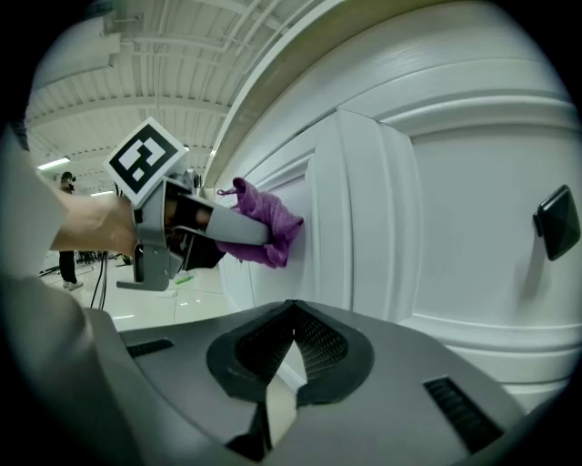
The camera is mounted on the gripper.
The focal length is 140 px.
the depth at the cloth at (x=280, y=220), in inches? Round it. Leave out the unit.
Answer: 6
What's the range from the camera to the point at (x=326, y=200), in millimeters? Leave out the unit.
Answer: 120
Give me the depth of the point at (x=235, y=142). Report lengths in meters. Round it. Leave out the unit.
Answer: 0.27
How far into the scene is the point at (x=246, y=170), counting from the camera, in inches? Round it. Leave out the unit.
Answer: 10
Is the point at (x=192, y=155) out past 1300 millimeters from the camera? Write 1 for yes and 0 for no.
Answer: 1
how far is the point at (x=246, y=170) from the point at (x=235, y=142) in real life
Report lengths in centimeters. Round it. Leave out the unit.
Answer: 10
